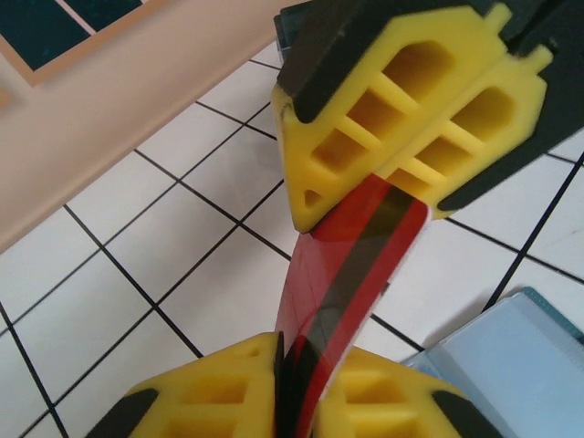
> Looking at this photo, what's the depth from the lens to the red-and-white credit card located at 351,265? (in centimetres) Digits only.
6.5
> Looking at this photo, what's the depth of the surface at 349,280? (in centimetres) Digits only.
6.3
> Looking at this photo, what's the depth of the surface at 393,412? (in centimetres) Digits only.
5.7
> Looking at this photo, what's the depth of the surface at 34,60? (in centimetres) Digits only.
35.4
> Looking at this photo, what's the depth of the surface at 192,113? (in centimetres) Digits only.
44.7
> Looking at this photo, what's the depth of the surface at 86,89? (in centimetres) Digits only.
39.5
